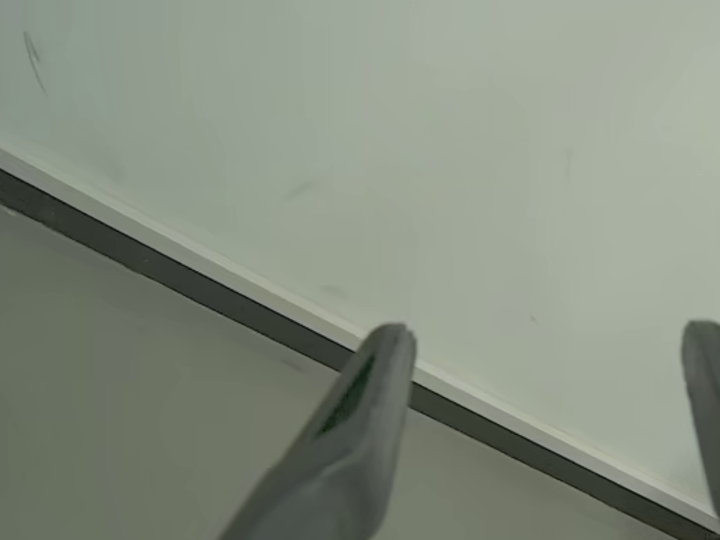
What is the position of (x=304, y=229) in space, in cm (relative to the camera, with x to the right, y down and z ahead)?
(-5.4, -4.1, 73.6)

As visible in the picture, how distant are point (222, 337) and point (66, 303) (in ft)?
0.50

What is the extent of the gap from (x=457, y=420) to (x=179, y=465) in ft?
1.07

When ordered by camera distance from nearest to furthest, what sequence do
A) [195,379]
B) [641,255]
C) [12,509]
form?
[12,509] < [641,255] < [195,379]

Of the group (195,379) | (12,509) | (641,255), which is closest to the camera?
(12,509)

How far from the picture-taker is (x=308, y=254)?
2.467 ft

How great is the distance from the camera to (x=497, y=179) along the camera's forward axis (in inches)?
25.65

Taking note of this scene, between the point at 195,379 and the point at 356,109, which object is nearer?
the point at 356,109

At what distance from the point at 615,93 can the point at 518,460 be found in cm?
48.7

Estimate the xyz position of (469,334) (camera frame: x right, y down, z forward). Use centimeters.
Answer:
(12.5, 7.5, 75.9)

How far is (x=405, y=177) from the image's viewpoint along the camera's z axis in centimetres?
67.7

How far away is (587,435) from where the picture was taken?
0.80 m

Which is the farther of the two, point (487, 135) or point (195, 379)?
point (195, 379)

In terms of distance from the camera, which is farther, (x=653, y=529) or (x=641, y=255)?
(x=653, y=529)

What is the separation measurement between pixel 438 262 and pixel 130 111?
332 millimetres

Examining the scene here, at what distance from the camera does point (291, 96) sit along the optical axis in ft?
2.17

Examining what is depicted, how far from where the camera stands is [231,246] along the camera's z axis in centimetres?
76.9

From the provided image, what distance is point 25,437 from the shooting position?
627mm

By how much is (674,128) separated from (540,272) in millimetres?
204

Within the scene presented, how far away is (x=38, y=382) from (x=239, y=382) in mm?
182

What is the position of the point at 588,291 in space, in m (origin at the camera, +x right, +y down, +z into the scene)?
(0.246, 0.023, 0.692)

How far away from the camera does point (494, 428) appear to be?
2.687 ft

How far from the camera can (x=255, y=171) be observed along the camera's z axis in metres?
0.71
